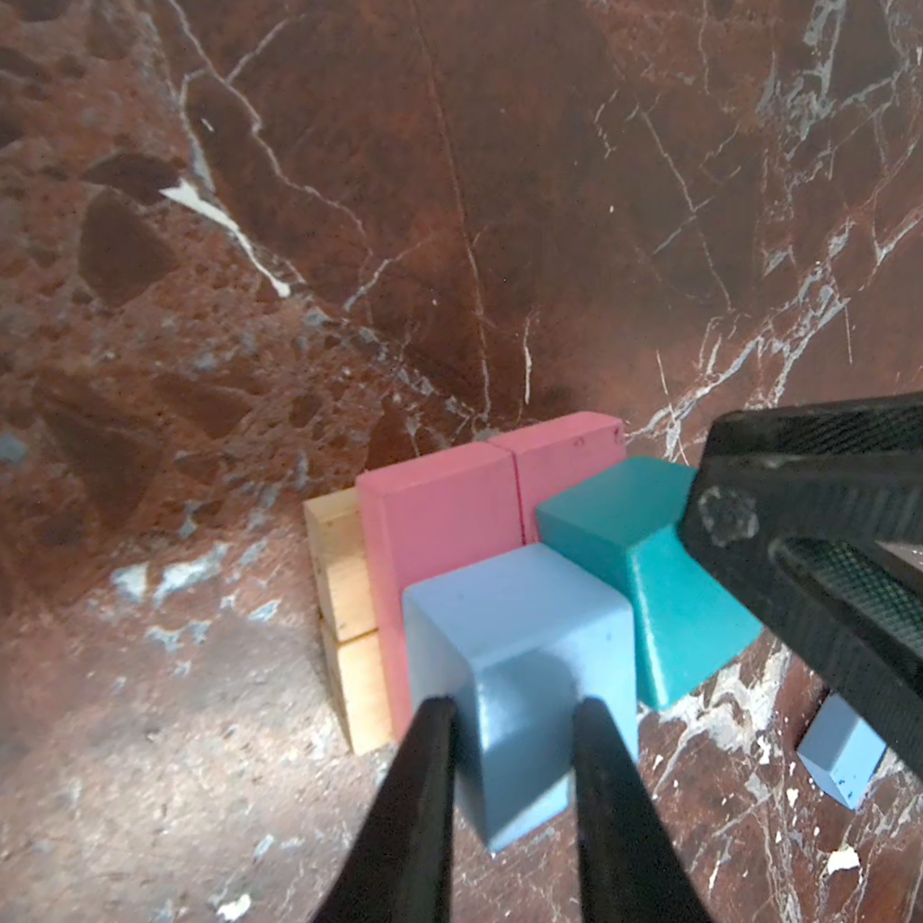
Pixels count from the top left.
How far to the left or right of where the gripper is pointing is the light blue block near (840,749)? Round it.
Lining my fingers up with the light blue block near (840,749) takes a sideways move of 12 cm to the right.

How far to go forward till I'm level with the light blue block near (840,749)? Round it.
Along the tool axis, the light blue block near (840,749) sits beyond the tool tip by 9 cm.

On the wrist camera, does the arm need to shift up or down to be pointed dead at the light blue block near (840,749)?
From the wrist cam's viewpoint, getting the tool on the light blue block near (840,749) means going down.

